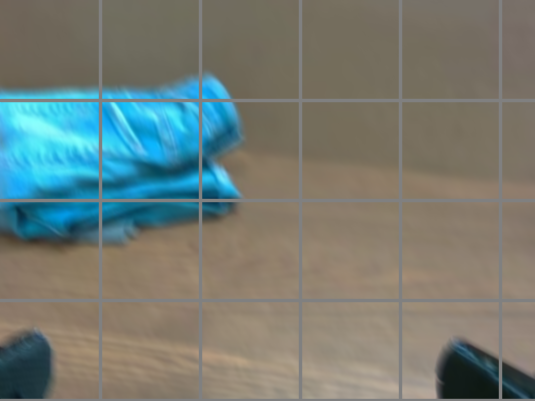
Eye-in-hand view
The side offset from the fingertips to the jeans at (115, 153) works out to 5.0 in to the left.
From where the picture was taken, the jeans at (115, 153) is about 15.3 in away.
